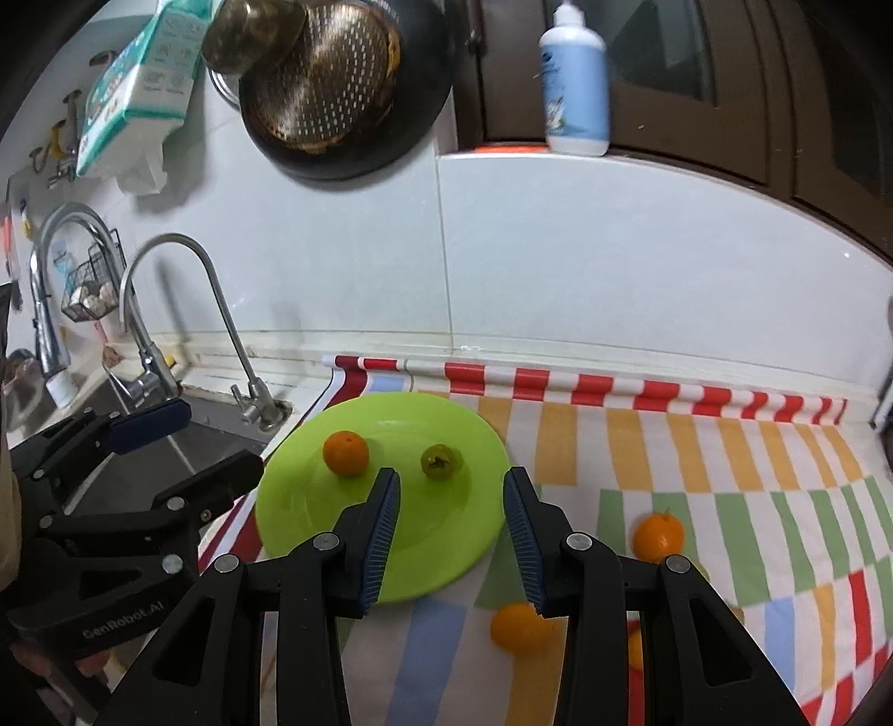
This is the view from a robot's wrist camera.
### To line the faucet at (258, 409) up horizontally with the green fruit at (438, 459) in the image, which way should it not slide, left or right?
left

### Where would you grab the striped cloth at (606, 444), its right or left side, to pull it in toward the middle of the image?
left

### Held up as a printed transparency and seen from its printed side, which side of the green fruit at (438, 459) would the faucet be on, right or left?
left

